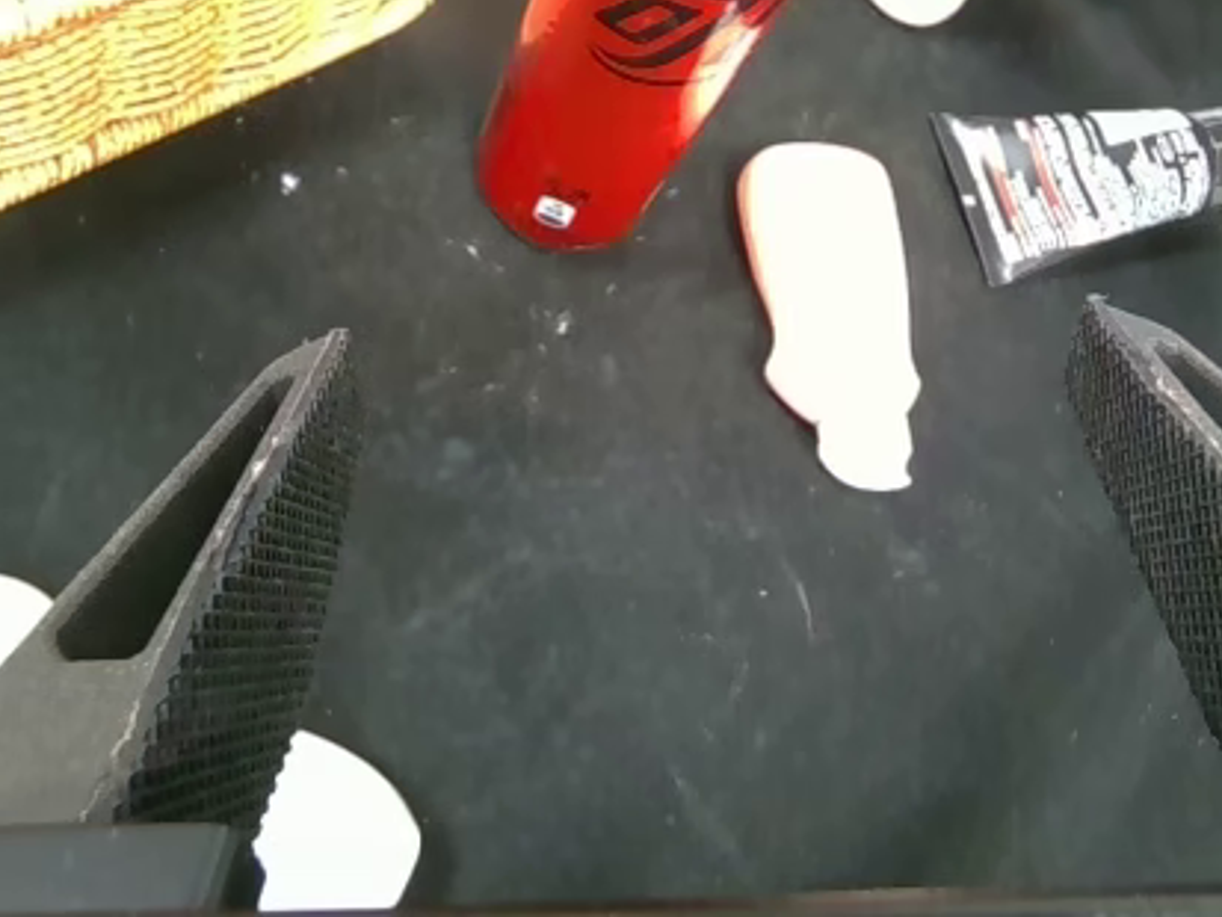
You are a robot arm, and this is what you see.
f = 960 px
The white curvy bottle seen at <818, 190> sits 12 in from the camera.
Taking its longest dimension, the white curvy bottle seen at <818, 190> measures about 5 in.
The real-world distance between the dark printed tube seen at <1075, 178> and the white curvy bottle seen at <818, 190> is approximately 5 in.
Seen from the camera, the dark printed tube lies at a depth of 15 in.
